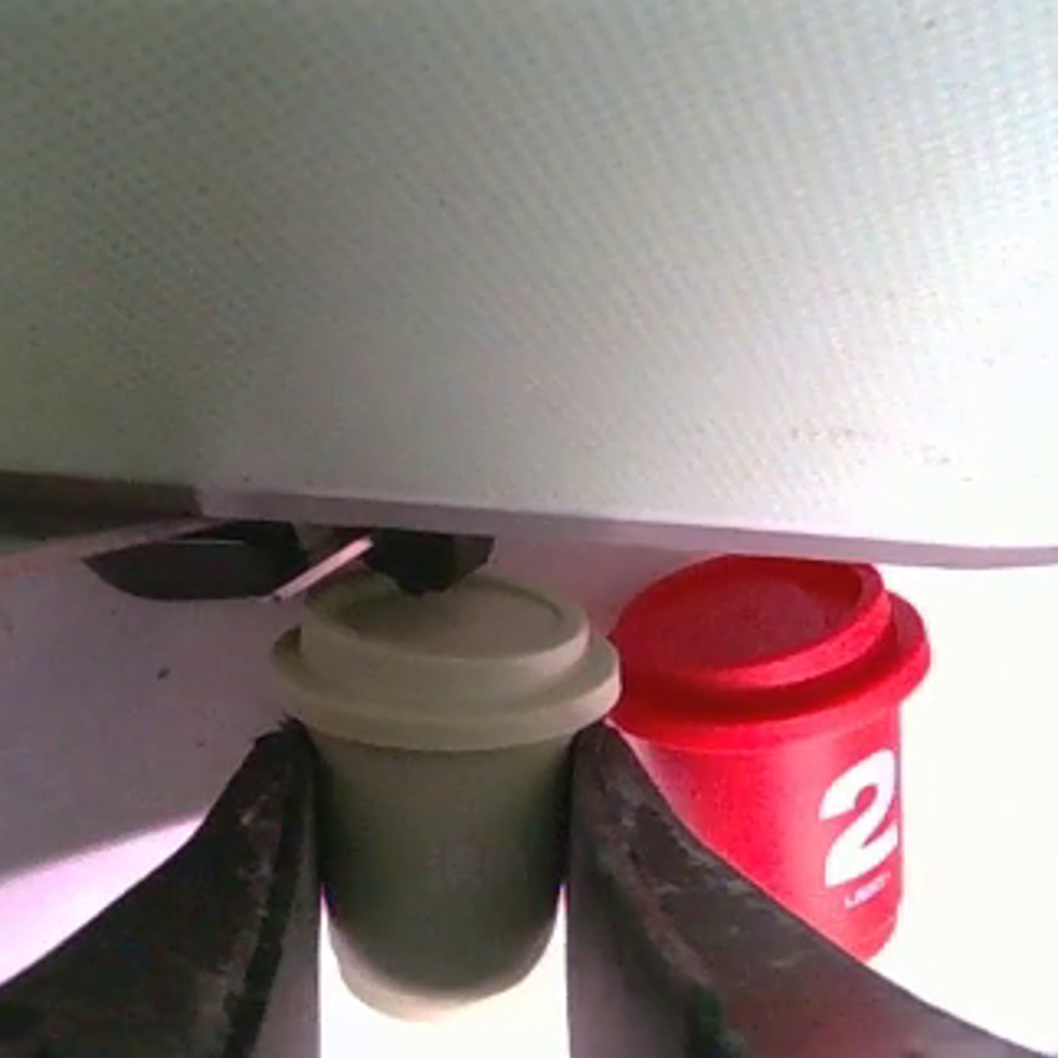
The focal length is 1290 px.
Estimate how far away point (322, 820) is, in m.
0.127
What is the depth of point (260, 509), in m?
0.090
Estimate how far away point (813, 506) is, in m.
0.095
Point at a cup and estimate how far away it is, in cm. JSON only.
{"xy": [443, 705], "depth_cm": 11.4}
